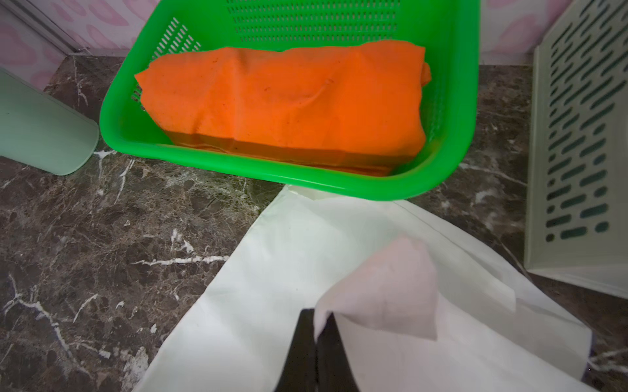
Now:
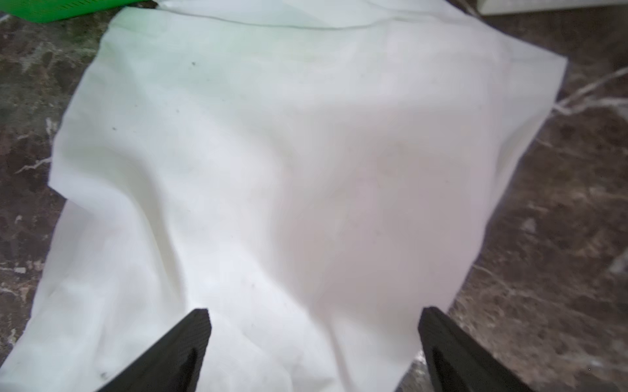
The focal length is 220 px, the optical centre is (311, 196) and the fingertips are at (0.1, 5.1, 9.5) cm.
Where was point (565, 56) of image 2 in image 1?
[590, 326]
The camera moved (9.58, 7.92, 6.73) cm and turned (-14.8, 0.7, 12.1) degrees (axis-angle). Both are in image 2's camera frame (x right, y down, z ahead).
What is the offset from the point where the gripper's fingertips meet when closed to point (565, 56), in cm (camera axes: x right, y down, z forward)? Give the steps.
Same point in image 1: (590, 326)
Lens distortion: small, but non-square pixels can throw off triangulation
Estimated depth ≈ 13.2 cm
Right of the camera ≈ 15.3 cm
Down from the camera ≈ -7.9 cm
From the fingertips = (right, down, depth) - fingertips = (15.3, -7.9, 13.2) - (0.1, 5.1, 9.5) = (15.2, -13.0, 3.7) cm
Between the fingers? no
